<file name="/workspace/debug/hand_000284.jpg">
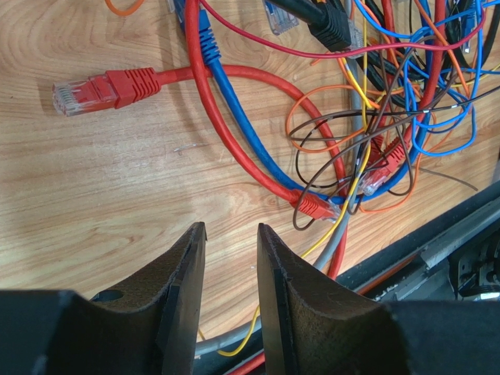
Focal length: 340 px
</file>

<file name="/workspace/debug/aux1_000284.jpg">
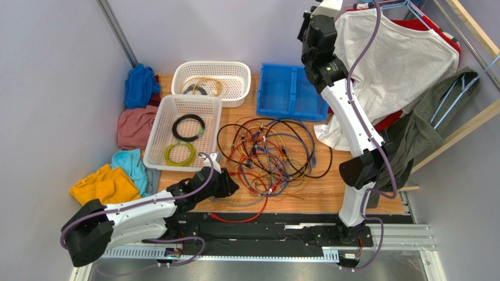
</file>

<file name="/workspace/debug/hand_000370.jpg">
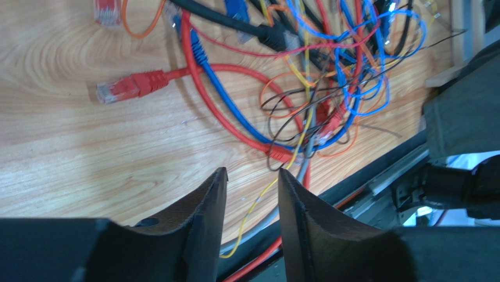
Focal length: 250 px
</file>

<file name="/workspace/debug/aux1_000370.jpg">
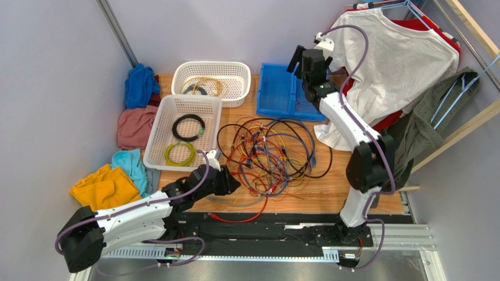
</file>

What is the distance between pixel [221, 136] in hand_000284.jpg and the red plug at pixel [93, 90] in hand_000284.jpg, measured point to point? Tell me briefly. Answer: Best guess: 6.0 cm.
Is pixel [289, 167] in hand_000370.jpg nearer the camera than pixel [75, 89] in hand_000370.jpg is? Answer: No
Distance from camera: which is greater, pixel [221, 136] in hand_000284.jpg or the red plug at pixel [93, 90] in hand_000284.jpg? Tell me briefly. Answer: Pixel [221, 136] in hand_000284.jpg, I'd say.
